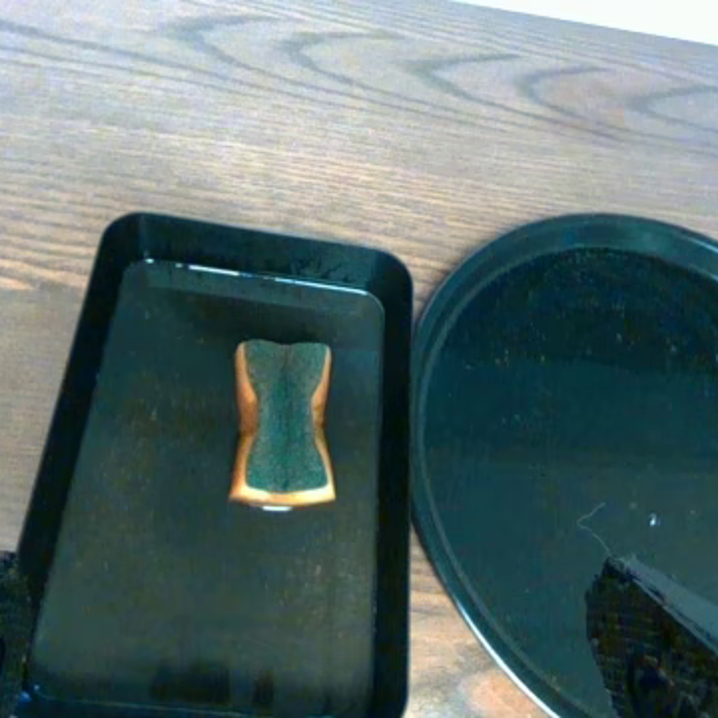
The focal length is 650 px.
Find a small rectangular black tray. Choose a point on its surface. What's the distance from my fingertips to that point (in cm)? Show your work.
Where the fingertips would meet: at (303, 589), depth ~ 9.5 cm
Small rectangular black tray: at (222, 607), depth ~ 33.4 cm
Forward = object depth - fingertip depth = 33.4 - 9.5 = 23.9 cm
Right of the fingertips ~ -4.4 cm
Down from the fingertips ~ 9.4 cm
Distance = sqrt(forward**2 + right**2 + down**2) = sqrt(23.9**2 + (-4.4)**2 + 9.4**2) = 26.1 cm
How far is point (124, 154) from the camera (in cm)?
45.0
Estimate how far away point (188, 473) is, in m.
0.361
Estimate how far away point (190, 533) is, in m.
0.347
